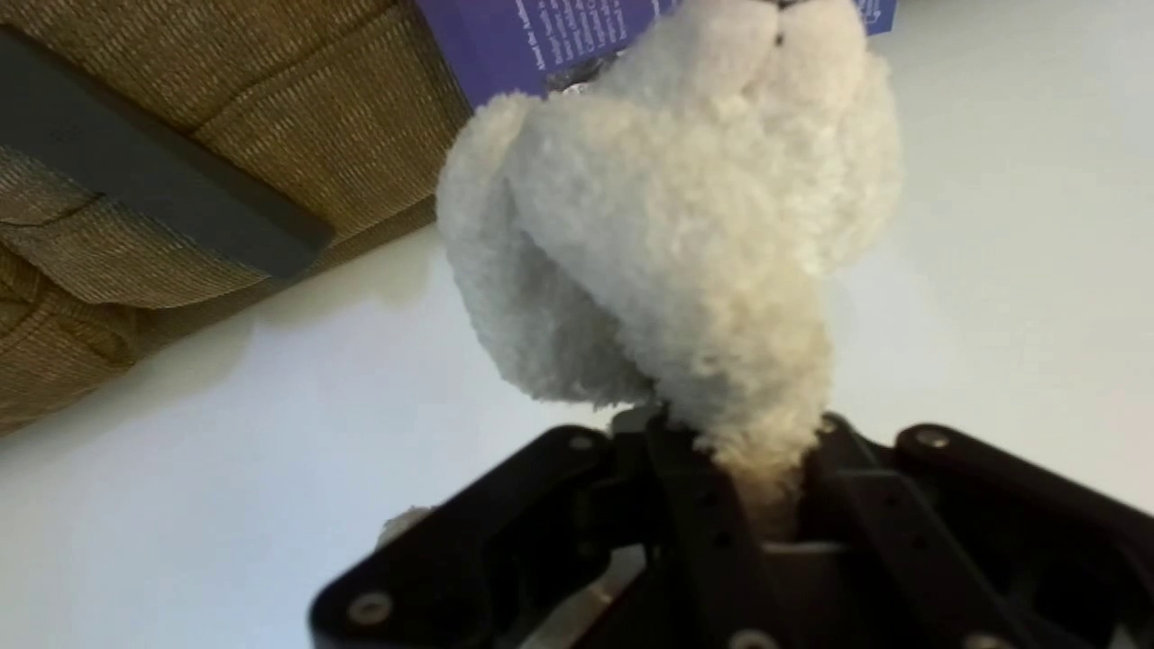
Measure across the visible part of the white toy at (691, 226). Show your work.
True span: about 7.3 cm
Edges: (455, 147), (827, 272)
Span in the image = sqrt((827 - 455)^2 + (272 - 147)^2) = 392 px
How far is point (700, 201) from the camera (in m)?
0.11
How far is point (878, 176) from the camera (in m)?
0.12
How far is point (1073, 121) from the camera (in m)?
0.40
